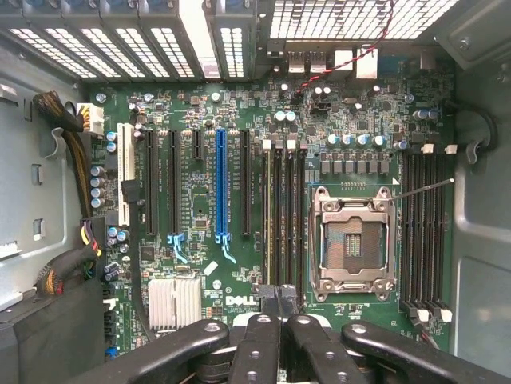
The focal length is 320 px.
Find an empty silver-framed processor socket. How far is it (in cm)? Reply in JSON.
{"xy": [350, 244], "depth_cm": 28.5}
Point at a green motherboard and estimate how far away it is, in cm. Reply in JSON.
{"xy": [239, 264], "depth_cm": 28.6}
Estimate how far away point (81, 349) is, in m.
0.228
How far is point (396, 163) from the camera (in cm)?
28.5
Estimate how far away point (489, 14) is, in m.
0.187
